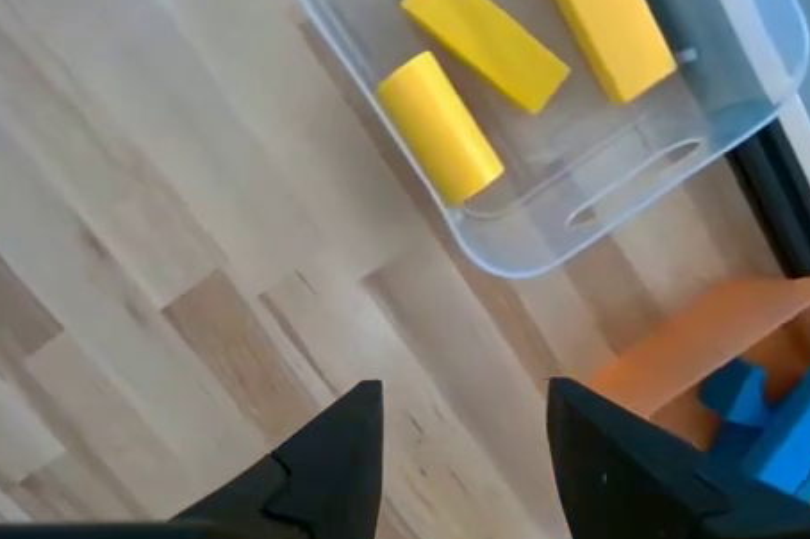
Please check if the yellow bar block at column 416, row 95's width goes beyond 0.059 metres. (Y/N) N
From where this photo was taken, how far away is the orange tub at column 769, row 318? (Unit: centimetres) 24 centimetres
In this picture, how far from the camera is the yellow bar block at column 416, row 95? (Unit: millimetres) 240 millimetres
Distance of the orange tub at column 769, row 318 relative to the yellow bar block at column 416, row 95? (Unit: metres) 0.18 metres
